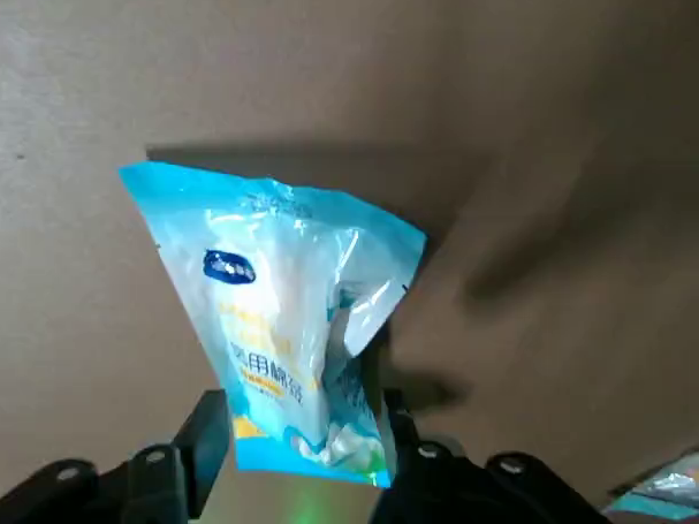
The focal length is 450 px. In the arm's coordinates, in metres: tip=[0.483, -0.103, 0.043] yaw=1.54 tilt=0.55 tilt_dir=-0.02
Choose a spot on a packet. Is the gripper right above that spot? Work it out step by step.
Packet: pixel (289, 318)
Going straight down, the gripper lands at: (308, 378)
Gap right in the picture ≈ -0.007 m
Gap up in the picture ≈ 0.020 m
Picture right, in the arm's axes = (cos(yaw), sin(yaw)) = (cos(1.54), sin(1.54)) = (0.031, 1.000)
Picture up, in the arm's axes = (-sin(yaw), cos(yaw)) = (-1.000, 0.031)
Move = gap right · picture right + gap up · picture up = -0.007 · (0.031, 1.000) + 0.020 · (-1.000, 0.031) = (-0.020, -0.006) m
Goal = tip + move = (0.483, -0.103) + (-0.020, -0.006) = (0.463, -0.109) m
Distance to move = √((-0.020)² + (-0.006)²) = 0.021 m
Lined up (within 0.02 m)? 0.021 ≥ 0.02, so no
